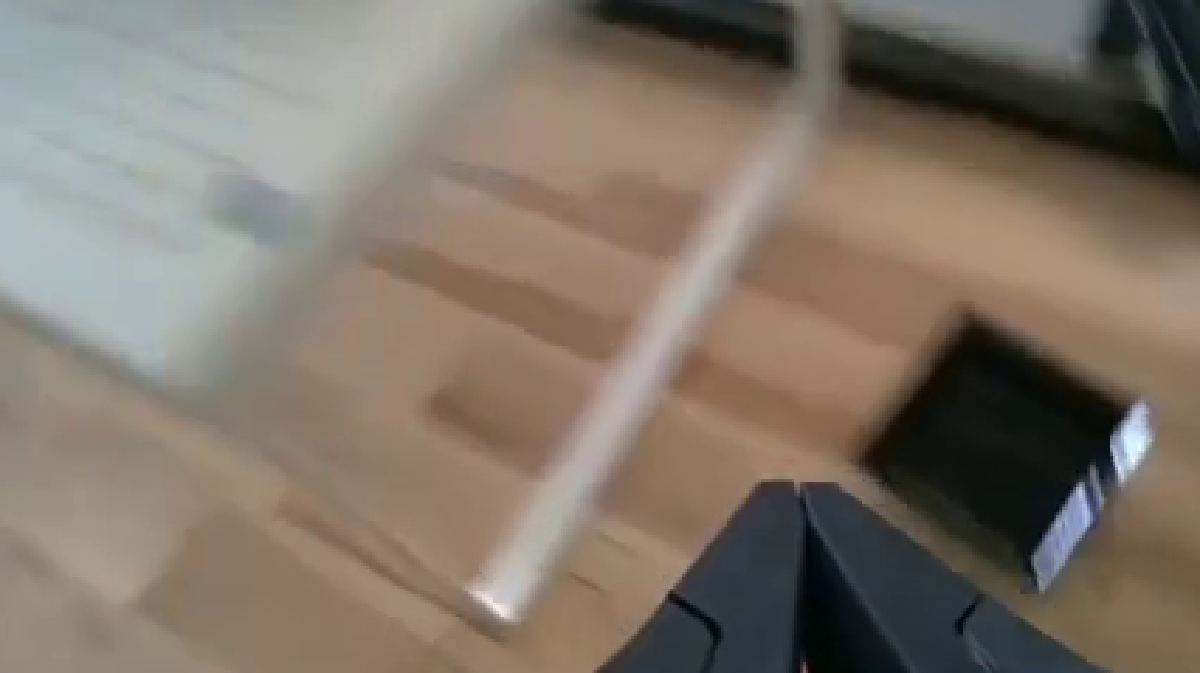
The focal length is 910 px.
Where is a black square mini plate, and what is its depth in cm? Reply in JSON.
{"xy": [1007, 446], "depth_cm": 27.6}
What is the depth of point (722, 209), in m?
0.338
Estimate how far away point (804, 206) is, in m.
0.334
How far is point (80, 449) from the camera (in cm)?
31.2
